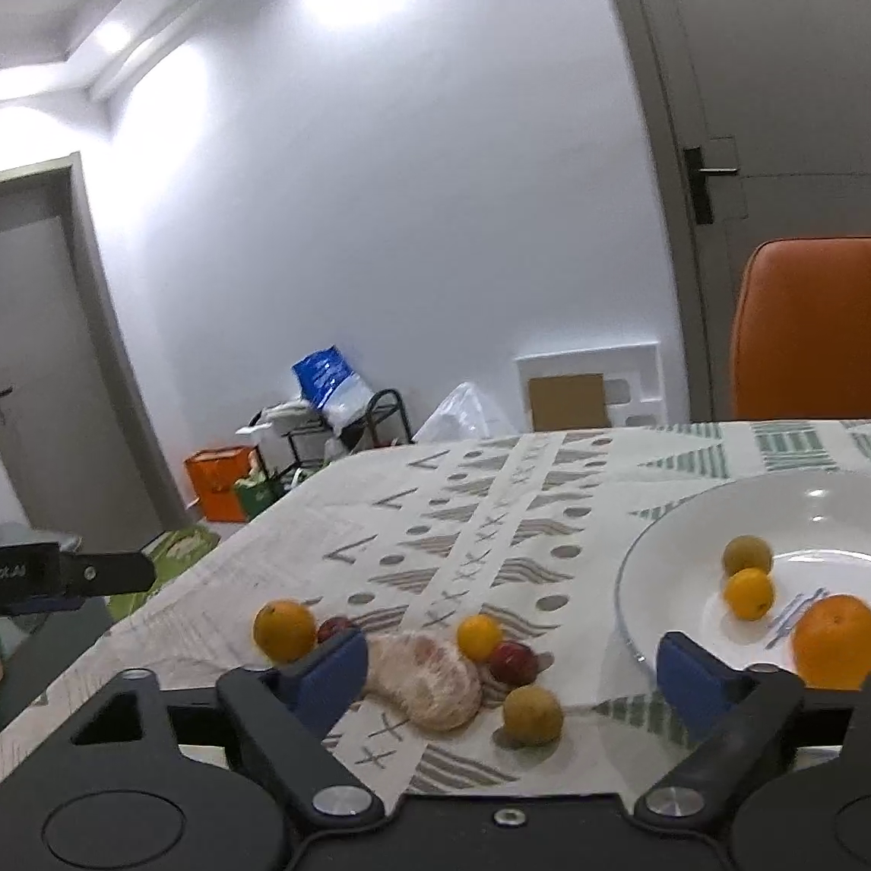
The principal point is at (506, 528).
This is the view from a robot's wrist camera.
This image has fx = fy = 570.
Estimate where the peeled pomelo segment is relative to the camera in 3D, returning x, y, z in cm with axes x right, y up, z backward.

(-3.9, -8.6, -26.2)

